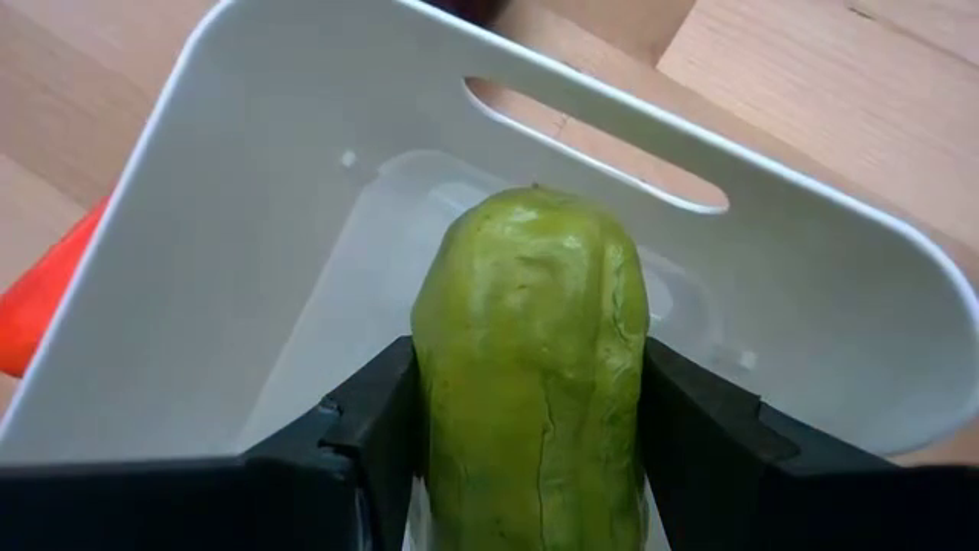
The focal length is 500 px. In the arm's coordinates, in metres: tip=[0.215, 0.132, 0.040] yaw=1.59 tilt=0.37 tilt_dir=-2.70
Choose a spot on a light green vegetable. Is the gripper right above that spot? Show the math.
Light green vegetable: pixel (533, 368)
Where the gripper would land: (537, 361)
Gap right in the picture ≈ 0.001 m
Gap up in the picture ≈ 0.005 m
Picture right, in the arm's axes = (cos(yaw), sin(yaw)) = (cos(1.59), sin(1.59)) = (-0.019, 1.000)
Picture up, in the arm's axes = (-sin(yaw), cos(yaw)) = (-1.000, -0.019)
Move = gap right × picture right + gap up × picture up = 0.001 × (-0.019, 1.000) + 0.005 × (-1.000, -0.019) = (-0.005, 0.001) m
Goal = tip + move = (0.215, 0.132) + (-0.005, 0.001) = (0.210, 0.133) m
Length of the move = √((-0.005)² + 0.001²) = 0.005 m
Lined up (within 0.02 m)? 0.005 < 0.02, so yes
